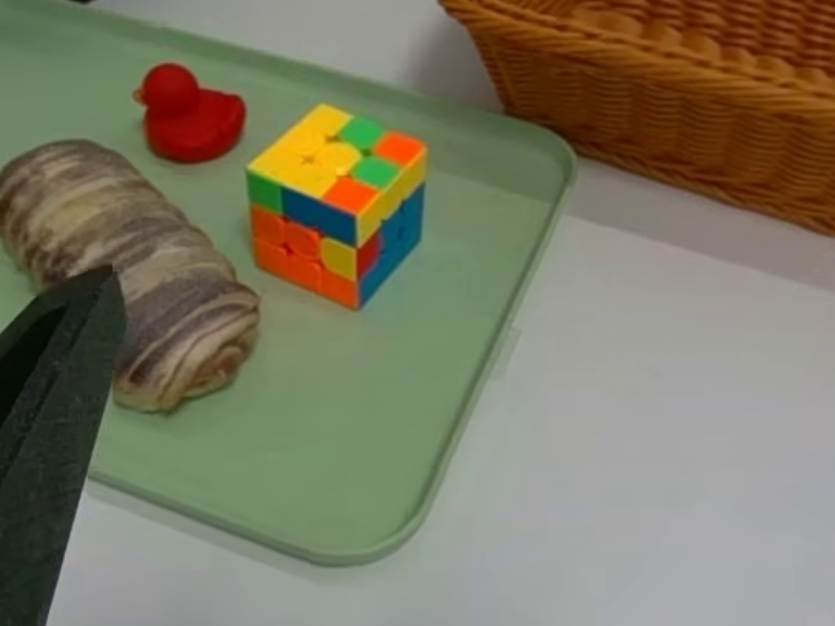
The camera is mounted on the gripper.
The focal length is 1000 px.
Comparing the small red rubber duck with the multicoloured puzzle cube at (336, 176), which is smaller in real life? Answer in JSON. Answer: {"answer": "small red rubber duck"}
In the picture, is the multicoloured puzzle cube at (336, 176) further left or further right than the small red rubber duck? Answer in JSON. Answer: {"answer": "right"}
